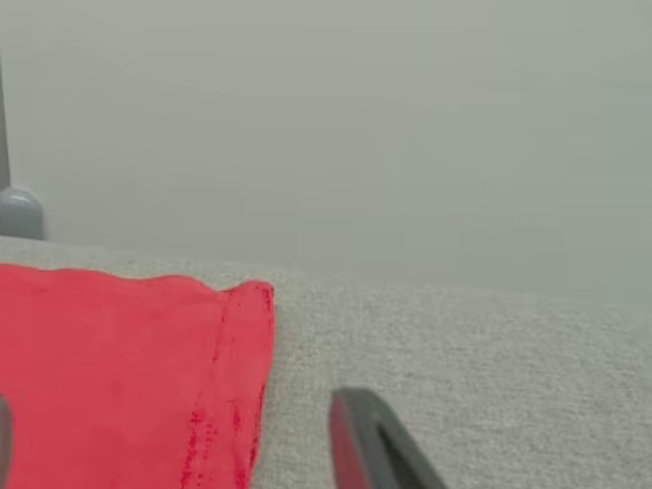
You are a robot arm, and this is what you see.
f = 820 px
If I'm looking through this camera, how far away is pixel <104, 234>? (Unit: centimeters)
64.2 cm, roughly.
i need the depth for pixel <84, 127>
(Unit: centimeters)
The camera is 60.3 cm from pixel <84, 127>.
Find the distance between pixel <462, 57> and the camera. (Unit: centimeters)
About 58.5 cm.
I'm trying to figure out how much farther back pixel <372, 207> is than pixel <376, 374>. Any idea? (Unit: centimeters)
Just about 37.2 cm.
